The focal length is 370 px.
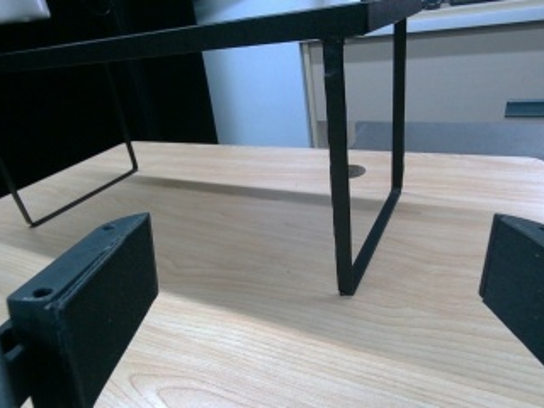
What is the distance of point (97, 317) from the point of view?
6.8cm

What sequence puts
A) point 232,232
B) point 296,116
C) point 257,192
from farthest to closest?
1. point 296,116
2. point 257,192
3. point 232,232

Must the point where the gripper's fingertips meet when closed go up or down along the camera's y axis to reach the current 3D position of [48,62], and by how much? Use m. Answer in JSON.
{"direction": "up", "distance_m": 0.128}

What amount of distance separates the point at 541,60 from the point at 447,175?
1477mm

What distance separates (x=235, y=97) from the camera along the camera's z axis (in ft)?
6.397

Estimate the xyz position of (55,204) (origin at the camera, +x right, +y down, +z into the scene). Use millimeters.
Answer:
(-309, 1, 536)

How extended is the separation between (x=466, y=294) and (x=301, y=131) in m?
1.816

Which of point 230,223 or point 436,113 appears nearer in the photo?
point 230,223

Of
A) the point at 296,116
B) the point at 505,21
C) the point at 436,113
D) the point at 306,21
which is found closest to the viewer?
the point at 306,21

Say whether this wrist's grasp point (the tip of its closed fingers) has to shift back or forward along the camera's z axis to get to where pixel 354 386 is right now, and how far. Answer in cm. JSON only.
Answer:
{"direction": "forward", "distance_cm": 10.4}

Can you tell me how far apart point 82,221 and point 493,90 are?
69.15 inches

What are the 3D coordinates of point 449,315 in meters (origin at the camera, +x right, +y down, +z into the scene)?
(0.125, 0.079, 0.255)

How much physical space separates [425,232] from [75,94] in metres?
0.995

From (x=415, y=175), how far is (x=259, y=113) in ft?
5.271

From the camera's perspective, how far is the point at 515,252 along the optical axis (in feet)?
0.261

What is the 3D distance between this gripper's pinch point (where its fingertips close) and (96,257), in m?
0.062

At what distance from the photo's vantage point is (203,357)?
0.253m

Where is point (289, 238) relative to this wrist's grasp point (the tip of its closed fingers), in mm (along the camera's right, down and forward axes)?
(5, 29, 260)

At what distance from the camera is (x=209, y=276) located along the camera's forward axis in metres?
0.335

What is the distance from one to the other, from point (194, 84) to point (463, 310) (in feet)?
4.718

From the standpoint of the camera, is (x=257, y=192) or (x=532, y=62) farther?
(x=532, y=62)

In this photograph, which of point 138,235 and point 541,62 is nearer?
point 138,235

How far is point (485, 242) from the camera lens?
32.2 cm

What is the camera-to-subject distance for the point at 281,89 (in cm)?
192.4

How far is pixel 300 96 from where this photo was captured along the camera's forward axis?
1939mm

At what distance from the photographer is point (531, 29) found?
144.6 cm

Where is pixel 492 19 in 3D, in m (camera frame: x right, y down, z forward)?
(0.899, -0.754, 1.465)
